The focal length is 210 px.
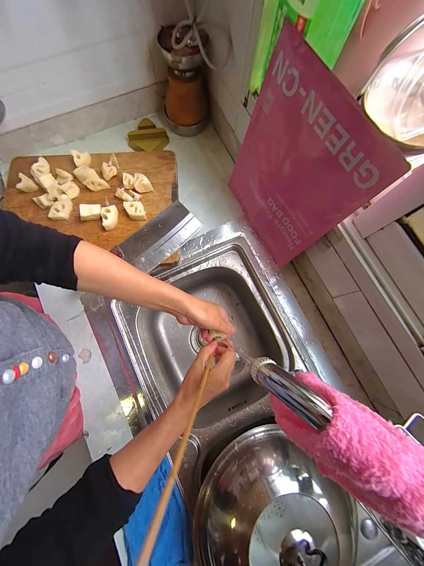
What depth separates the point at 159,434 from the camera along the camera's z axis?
32.0cm

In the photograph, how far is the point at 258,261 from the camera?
0.53m

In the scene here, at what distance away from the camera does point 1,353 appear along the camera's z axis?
202 mm

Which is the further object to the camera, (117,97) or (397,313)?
(117,97)

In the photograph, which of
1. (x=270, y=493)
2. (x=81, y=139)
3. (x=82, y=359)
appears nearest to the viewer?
(x=270, y=493)

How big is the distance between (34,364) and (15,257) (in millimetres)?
135

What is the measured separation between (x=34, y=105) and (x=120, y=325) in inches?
21.28

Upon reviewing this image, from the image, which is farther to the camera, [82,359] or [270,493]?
[82,359]

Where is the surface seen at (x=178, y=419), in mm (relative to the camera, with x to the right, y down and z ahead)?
(-52, 214, 333)

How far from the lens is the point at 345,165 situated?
0.973 feet

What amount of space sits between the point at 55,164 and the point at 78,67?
214mm

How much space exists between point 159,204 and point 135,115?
0.30 metres

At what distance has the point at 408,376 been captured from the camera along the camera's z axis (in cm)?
33.6

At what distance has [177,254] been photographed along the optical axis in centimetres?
49.4

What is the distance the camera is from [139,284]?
0.32 meters

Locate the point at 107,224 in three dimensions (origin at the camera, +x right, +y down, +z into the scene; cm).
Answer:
(-23.9, -13.3, 48.2)

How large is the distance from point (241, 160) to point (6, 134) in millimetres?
559

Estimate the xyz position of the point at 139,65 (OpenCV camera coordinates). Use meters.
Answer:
(-0.176, -0.524, 0.512)

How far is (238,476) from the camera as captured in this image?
391 mm

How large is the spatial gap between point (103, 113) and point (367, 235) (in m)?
0.69

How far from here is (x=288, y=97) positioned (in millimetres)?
329

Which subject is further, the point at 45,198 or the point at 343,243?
the point at 45,198

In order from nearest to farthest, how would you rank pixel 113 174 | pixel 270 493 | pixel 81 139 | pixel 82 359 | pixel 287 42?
1. pixel 287 42
2. pixel 270 493
3. pixel 82 359
4. pixel 113 174
5. pixel 81 139
